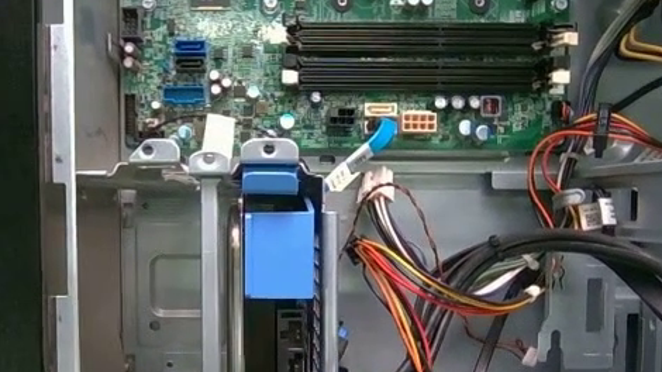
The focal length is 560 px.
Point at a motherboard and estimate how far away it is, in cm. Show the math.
Pixel: (304, 13)
Edges: (121, 20), (571, 20)
Apparent span = 571 − 121 = 450 px
Actual span ≈ 24.7 cm
Distance from the camera = focal length × actual span ÷ apparent span = 560 × 24.7 ÷ 450 = 30.7 cm
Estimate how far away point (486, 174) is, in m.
0.322
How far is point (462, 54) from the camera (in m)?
0.305
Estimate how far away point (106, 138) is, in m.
0.290
